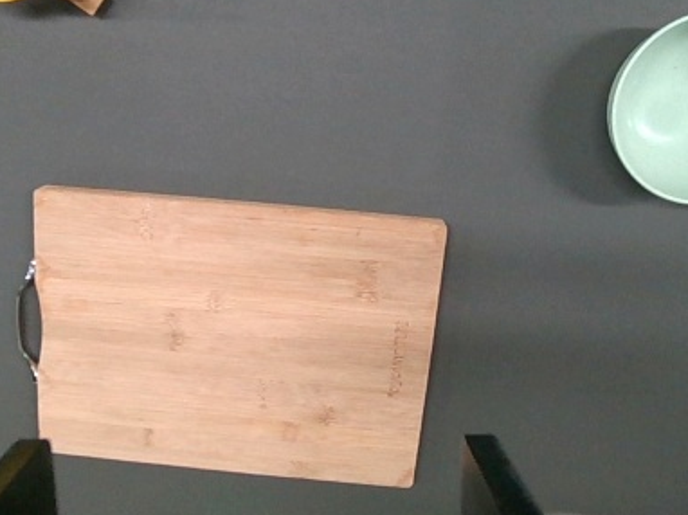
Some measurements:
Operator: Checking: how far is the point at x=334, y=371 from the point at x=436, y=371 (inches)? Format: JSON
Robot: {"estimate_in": 3.5}
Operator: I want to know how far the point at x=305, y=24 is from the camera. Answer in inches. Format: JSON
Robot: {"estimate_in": 20.5}
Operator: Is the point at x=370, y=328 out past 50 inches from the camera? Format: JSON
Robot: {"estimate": false}
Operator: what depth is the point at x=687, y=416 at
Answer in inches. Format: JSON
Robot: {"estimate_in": 24.2}
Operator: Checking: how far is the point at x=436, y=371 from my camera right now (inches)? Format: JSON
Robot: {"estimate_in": 23.7}
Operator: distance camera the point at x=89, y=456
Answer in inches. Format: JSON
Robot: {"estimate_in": 24.5}
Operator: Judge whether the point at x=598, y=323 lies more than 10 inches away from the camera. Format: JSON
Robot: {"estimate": true}
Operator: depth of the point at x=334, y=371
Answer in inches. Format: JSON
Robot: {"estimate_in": 23.2}
